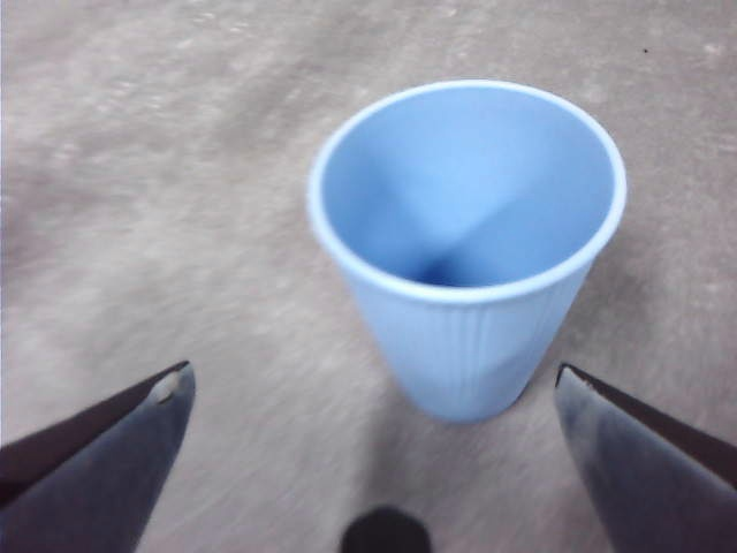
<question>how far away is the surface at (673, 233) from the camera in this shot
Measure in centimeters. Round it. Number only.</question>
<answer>25</answer>
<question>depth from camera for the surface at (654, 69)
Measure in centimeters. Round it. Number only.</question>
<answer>33</answer>
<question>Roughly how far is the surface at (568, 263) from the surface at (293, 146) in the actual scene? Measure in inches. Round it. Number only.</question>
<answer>10</answer>
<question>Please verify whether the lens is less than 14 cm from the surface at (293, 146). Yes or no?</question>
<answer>No.</answer>
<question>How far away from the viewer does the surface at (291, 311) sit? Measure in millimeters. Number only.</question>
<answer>254</answer>
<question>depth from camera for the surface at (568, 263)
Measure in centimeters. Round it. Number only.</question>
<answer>12</answer>
